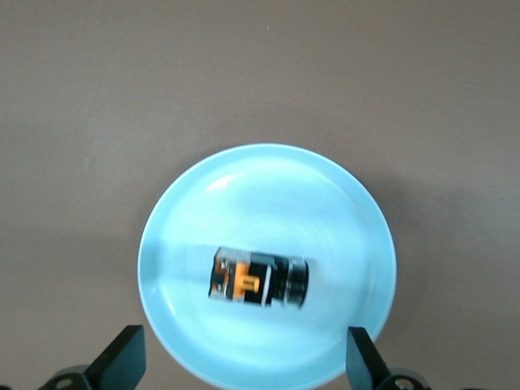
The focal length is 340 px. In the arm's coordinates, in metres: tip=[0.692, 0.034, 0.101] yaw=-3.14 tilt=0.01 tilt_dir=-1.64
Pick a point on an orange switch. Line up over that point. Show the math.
Orange switch: pixel (260, 279)
Where the gripper would land: (252, 299)
Offset right in the image ≈ 0.006 m
Offset up in the image ≈ 0.015 m
Image right, in the arm's axes = (cos(yaw), sin(yaw)) = (cos(-3.14), sin(-3.14)) = (-1.000, -0.002)
Image up, in the arm's axes = (-sin(yaw), cos(yaw)) = (0.002, -1.000)
Move = offset right × image right + offset up × image up = 0.006 × (-1.000, -0.002) + 0.015 × (0.002, -1.000) = (-0.006, -0.015) m
Goal = tip + move = (0.692, 0.034) + (-0.006, -0.015) = (0.686, 0.019) m
Length of the move = √((-0.006)² + (-0.015)²) = 0.016 m
Lined up already (within 0.02 m)? 0.016 < 0.02, so yes
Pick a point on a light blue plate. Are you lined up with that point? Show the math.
Light blue plate: pixel (273, 189)
Where the gripper would land: (252, 299)
Offset right in the image ≈ 0.016 m
Offset up in the image ≈ 0.075 m
Image right, in the arm's axes = (cos(yaw), sin(yaw)) = (cos(-3.14), sin(-3.14)) = (-1.000, -0.002)
Image up, in the arm's axes = (-sin(yaw), cos(yaw)) = (0.002, -1.000)
Move = offset right × image right + offset up × image up = 0.016 × (-1.000, -0.002) + 0.075 × (0.002, -1.000) = (-0.016, -0.075) m
Goal = tip + move = (0.692, 0.034) + (-0.016, -0.075) = (0.676, -0.041) m
Length of the move = √((-0.016)² + (-0.075)²) = 0.077 m
Lined up (within 0.02 m)? 0.077 ≥ 0.02, so no
